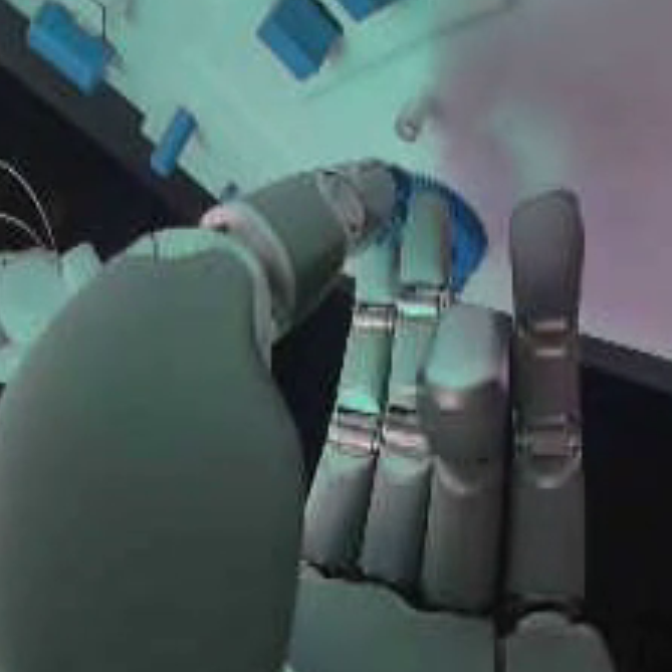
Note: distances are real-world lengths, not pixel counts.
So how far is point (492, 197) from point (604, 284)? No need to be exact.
6 centimeters
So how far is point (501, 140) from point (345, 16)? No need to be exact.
6 centimeters
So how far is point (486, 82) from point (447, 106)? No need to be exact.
2 centimeters
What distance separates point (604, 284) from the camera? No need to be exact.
16 centimeters
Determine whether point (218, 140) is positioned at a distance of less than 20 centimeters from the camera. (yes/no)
no
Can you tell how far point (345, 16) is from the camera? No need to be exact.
12 centimeters
